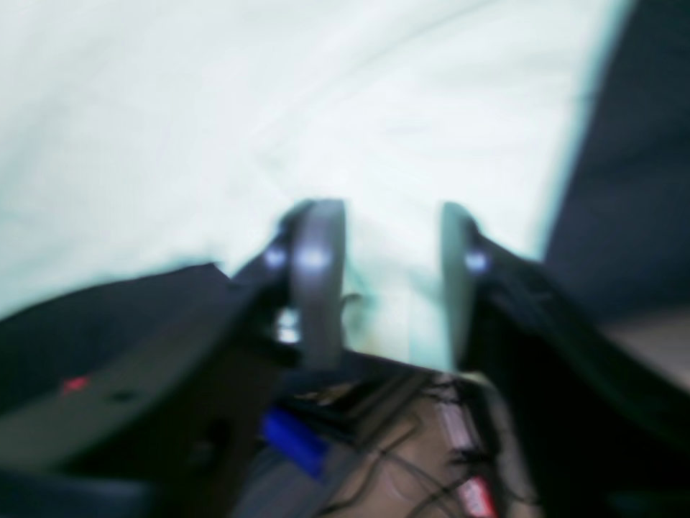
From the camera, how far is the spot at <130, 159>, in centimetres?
25.0
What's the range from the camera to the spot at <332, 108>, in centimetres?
18.7
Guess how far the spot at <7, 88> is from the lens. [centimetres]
30.8
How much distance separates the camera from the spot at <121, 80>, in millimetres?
251
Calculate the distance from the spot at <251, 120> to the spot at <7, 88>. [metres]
0.224
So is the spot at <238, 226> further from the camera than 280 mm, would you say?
nope
